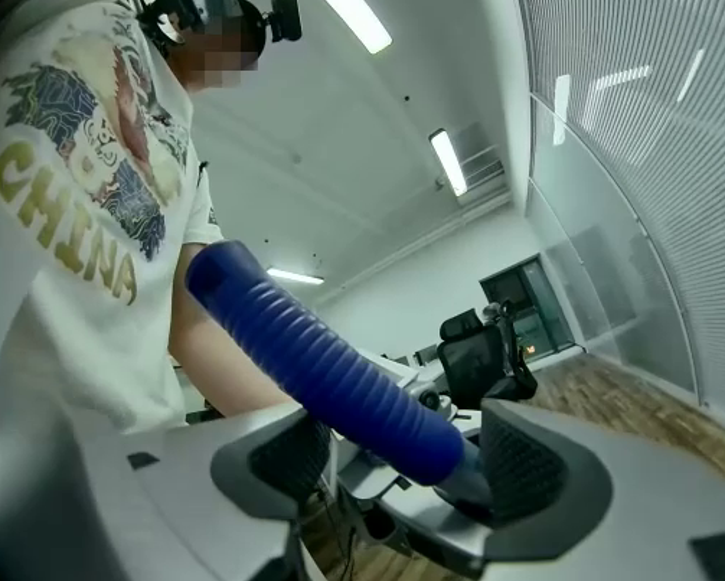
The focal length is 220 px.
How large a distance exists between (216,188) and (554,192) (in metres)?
3.91

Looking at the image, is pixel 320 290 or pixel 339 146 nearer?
pixel 339 146

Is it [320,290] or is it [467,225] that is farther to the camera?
[320,290]

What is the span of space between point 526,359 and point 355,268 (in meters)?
4.01

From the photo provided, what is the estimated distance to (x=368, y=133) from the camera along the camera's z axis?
2444 mm

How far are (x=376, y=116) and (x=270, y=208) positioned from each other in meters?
1.94

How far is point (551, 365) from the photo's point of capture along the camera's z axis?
2622 millimetres

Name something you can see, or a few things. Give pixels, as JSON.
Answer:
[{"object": "blue ribbed grip", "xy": [326, 359]}]

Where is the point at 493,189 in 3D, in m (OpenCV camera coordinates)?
(2.197, -1.784, 3.131)

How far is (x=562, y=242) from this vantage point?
189.4 cm

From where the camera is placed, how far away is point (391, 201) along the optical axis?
3.64 meters

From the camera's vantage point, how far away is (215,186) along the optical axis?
2478 millimetres

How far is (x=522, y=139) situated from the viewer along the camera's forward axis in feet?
5.17

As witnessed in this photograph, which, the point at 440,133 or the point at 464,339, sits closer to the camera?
the point at 464,339

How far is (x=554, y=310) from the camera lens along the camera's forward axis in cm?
290.5

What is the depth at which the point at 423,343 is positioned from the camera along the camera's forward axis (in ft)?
13.11

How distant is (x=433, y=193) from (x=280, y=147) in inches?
102.50

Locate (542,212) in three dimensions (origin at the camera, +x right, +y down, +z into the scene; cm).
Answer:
(225.6, -103.7, 211.9)
